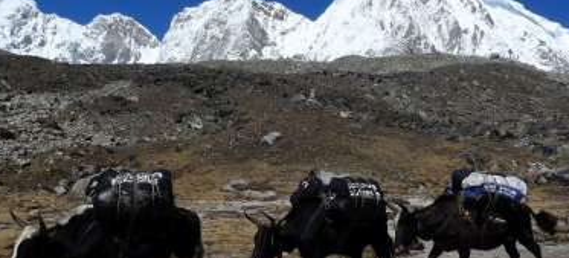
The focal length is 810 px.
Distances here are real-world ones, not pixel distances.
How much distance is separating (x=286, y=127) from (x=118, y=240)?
29605 mm

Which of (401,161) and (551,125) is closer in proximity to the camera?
(401,161)

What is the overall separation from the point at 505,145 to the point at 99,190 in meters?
36.4

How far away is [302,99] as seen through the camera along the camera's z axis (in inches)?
2148

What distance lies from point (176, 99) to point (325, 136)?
14.8m

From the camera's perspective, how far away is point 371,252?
1756cm

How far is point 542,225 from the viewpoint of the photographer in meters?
15.8

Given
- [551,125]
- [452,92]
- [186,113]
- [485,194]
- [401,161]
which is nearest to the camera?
[485,194]

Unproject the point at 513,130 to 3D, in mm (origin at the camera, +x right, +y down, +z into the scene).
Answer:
(16457, 110, 58196)

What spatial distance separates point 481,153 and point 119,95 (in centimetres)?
2346

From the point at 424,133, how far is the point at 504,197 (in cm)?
3721

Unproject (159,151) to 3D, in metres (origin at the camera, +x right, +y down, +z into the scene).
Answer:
(-6.09, 1.11, 39.68)

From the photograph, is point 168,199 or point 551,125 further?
point 551,125

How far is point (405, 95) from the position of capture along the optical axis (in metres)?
70.0

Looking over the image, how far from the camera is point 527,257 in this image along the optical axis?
60.4 ft

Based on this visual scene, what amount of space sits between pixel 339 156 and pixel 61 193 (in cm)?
1234

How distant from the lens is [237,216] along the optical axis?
26.3 m

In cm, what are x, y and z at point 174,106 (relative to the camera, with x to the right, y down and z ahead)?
(-676, -141, 5007)

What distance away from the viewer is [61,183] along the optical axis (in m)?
34.1

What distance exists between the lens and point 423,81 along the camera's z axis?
7570cm

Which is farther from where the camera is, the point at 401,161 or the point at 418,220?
the point at 401,161

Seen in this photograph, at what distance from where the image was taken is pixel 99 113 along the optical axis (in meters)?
47.0

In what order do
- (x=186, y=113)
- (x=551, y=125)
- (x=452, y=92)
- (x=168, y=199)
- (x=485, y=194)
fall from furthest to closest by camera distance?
1. (x=452, y=92)
2. (x=551, y=125)
3. (x=186, y=113)
4. (x=485, y=194)
5. (x=168, y=199)
